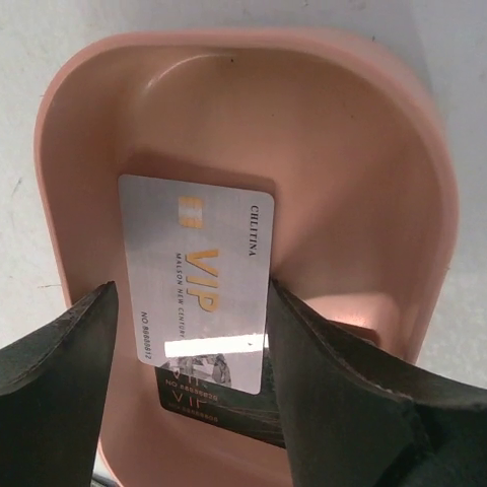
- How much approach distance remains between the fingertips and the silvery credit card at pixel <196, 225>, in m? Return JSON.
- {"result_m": 0.015}
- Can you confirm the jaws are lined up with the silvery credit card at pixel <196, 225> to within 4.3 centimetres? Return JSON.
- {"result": true}
